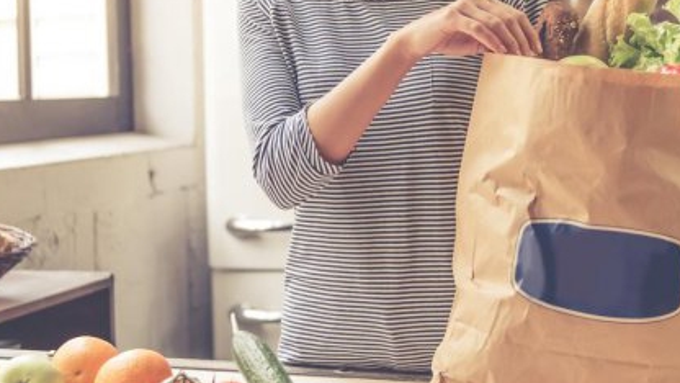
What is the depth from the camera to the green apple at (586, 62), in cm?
117.4
